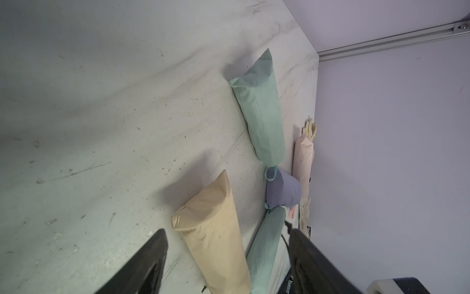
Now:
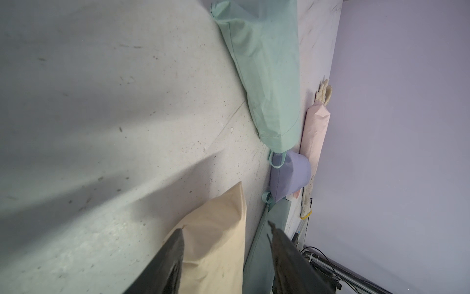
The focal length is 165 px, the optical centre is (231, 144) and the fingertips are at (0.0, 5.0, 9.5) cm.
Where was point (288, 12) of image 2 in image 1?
[269, 81]
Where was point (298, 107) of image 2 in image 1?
[282, 134]
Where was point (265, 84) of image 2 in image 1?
[258, 118]
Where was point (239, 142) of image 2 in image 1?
[242, 156]
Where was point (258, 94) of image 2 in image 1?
[254, 124]
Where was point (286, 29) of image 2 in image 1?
[269, 89]
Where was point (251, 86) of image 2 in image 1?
[250, 119]
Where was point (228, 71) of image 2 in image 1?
[236, 111]
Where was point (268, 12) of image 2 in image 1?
[258, 83]
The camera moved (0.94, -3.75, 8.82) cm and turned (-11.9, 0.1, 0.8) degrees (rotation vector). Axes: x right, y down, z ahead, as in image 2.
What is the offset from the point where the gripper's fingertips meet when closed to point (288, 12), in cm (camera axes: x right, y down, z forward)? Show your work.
In image 1: (269, 81)
Lens distortion: small
Corrected for the turn = (269, 81) rotated by (11.9, -0.1, -0.8) degrees = (272, 37)
Disparity in y = 37 - 12 = 25 px
Pixels from centre = 37 - 144 = -107 px
Depth = (focal length * move down - pixels from centre * move ahead) / disparity = (165 * (-3.75) - (-107) * 8.82) / 25 = (-618.75 - (-943.74)) / 25 = 324.99 / 25 = 13.0 cm
Right of the camera: about 4.6 cm
Down from the camera: about -9.8 cm
Offset = (right, down, depth) - fingertips = (4.6, -9.8, 13.0) - (0.0, 5.0, 9.5) = (4.6, -14.8, 3.5) cm
Between the fingers? no
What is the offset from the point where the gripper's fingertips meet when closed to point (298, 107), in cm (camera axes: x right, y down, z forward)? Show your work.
In image 1: (282, 134)
Lens distortion: small
Corrected for the turn = (282, 134) rotated by (11.9, -0.1, -0.8) degrees = (283, 98)
Disparity in x = 283 - 298 = -15 px
Pixels from centre = 283 - 231 = 52 px
Depth = (focal length * move right - pixels from centre * move ahead) / disparity = (165 * 0.94 - 52 * 8.82) / (-15) = (155.1 - 458.64) / (-15) = -303.54 / (-15) = 20.2 cm
Right of the camera: about 8.2 cm
Down from the camera: about -4.3 cm
Offset = (right, down, depth) - fingertips = (8.2, -4.3, 20.2) - (0.0, 5.0, 9.5) = (8.2, -9.3, 10.7) cm
Between the fingers? no
